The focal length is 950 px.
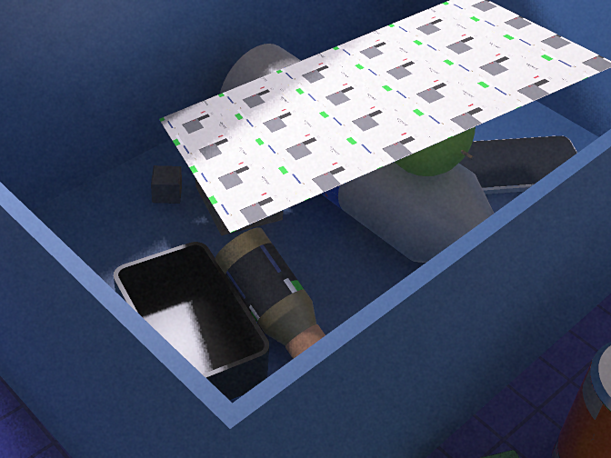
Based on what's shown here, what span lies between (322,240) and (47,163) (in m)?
0.24

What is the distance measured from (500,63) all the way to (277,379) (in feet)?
1.22

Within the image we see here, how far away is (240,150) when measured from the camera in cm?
70.9

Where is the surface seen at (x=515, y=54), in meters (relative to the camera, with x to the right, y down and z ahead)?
(0.159, -0.133, 0.721)

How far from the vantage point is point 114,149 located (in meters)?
0.85

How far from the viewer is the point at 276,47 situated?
0.87 metres

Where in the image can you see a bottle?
(270,291)

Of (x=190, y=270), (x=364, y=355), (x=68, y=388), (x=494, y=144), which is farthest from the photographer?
(x=494, y=144)

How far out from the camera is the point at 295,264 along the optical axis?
0.79 metres

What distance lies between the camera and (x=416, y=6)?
3.422 feet

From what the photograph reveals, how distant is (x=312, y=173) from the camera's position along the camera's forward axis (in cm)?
65.4

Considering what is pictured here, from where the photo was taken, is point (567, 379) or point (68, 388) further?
point (567, 379)

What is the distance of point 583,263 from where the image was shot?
686 millimetres

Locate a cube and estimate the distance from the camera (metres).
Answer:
(166, 184), 0.821 metres

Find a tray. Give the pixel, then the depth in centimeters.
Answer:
(198, 314), 74.5 centimeters

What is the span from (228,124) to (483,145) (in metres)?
0.28

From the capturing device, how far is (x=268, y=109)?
75.3cm

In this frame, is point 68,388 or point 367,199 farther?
point 367,199

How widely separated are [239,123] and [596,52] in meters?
0.37

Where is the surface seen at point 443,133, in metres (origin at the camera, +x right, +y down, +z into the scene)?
(0.094, -0.066, 0.653)
